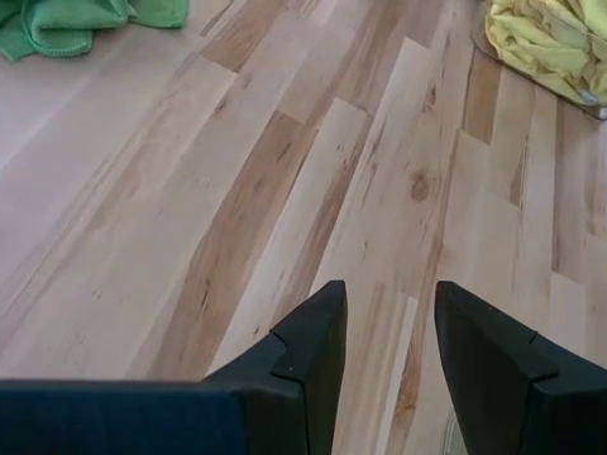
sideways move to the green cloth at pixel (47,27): Left by 25.0 centimeters
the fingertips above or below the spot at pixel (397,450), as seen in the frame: Above
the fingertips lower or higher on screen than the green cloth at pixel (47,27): Lower
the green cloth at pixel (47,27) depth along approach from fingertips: 24.9 centimeters
